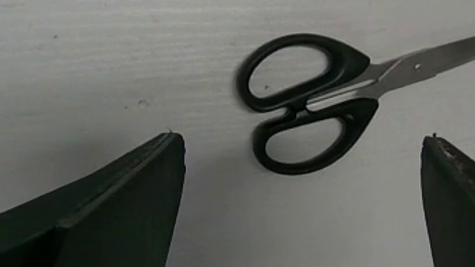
[request] Is my end effector aligned on the black-handled scissors at 349,74 inside 50 mm? Return a boolean.
[reply] false
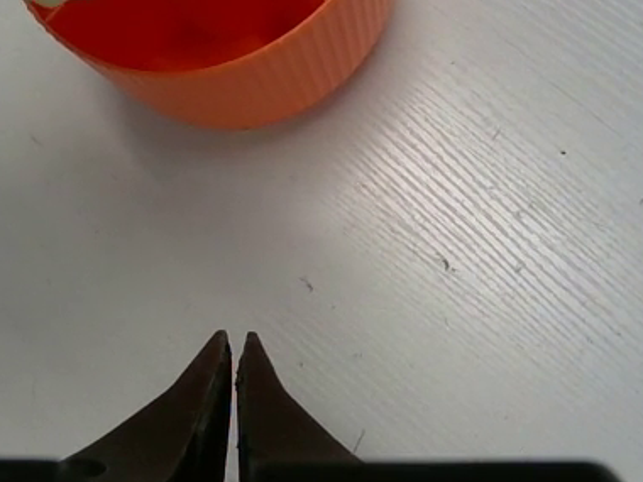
[request] Is my end effector aligned on the orange cup at 207,26 inside 20 mm? Return a boolean.
[reply] false
